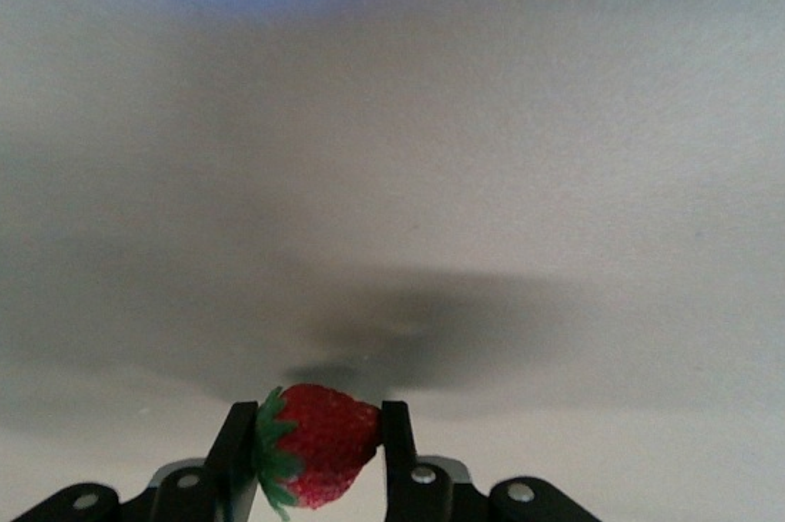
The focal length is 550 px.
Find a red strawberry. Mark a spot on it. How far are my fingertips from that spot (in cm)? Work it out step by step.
Where the fingertips would meet: at (319, 429), depth: about 16.4 cm
Red strawberry: at (316, 434), depth: about 14.3 cm
Forward = object depth - fingertip depth = 14.3 - 16.4 = -2.1 cm
Right of the fingertips: about 0.0 cm
Down from the fingertips: about -0.6 cm
Straight-line distance = sqrt(forward^2 + right^2 + down^2) = sqrt((-2.1)^2 + 0.0^2 + (-0.6)^2) = 2.2 cm
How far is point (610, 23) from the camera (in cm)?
10.1
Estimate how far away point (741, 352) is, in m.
0.147
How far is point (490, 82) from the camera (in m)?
0.110
